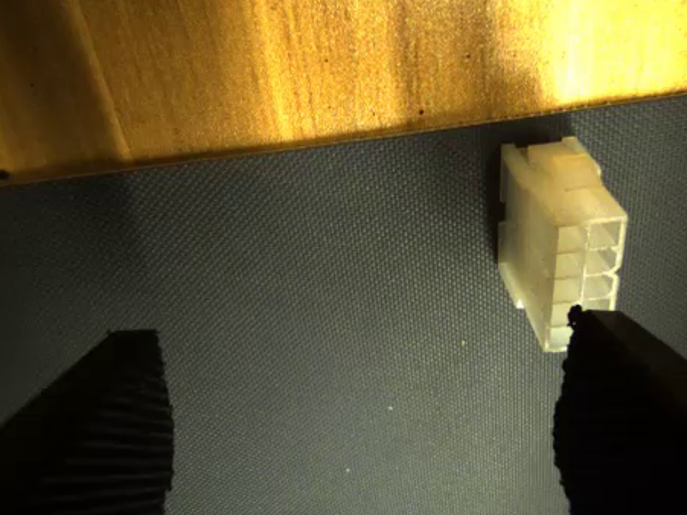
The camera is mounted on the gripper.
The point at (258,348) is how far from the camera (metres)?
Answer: 0.196 metres
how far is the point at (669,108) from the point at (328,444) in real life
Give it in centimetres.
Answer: 10.3 centimetres
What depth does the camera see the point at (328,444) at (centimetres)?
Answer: 21.2 centimetres
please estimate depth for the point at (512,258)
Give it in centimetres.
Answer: 17.8 centimetres
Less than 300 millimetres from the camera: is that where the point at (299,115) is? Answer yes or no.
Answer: yes
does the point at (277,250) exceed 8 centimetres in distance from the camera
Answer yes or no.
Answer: yes
